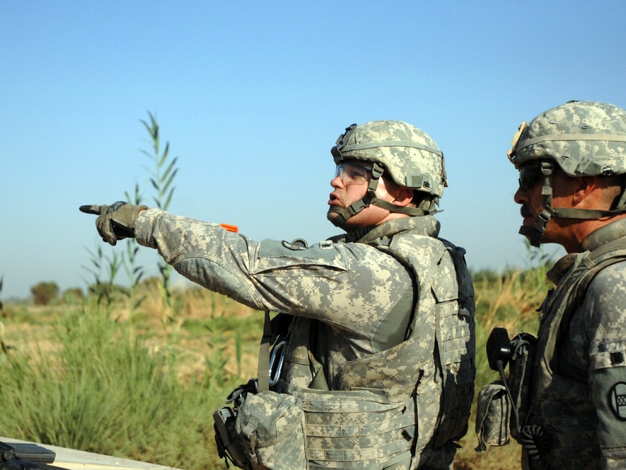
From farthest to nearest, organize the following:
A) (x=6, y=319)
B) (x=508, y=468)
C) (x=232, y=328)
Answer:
(x=232, y=328) → (x=6, y=319) → (x=508, y=468)

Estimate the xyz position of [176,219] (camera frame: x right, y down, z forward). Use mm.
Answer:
(-629, -73, 3353)

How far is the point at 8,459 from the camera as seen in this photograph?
10.0 ft

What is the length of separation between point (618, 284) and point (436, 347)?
107cm

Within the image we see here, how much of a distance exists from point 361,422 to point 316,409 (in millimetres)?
213

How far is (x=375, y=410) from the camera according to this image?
3.30 meters

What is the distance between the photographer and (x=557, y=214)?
2.92 m

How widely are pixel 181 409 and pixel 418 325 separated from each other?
3.38 m

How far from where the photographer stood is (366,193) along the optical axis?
3.73m

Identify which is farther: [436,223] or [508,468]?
[508,468]

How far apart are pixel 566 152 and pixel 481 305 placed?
19.1 feet

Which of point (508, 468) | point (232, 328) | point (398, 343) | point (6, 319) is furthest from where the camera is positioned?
point (232, 328)

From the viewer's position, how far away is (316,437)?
3350mm

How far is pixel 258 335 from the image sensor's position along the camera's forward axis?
12215 millimetres

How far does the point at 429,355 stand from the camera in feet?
11.1

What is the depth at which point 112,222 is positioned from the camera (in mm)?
3440

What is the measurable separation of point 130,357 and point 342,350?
3.29 m

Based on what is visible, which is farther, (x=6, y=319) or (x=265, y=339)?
(x=6, y=319)

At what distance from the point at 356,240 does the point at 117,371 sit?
3.15m

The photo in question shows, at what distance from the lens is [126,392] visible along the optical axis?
235 inches

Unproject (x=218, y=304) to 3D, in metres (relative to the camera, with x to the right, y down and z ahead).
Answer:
(-1.87, 1.37, 14.35)

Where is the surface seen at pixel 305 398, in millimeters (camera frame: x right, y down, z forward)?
(-33, 756, 3383)
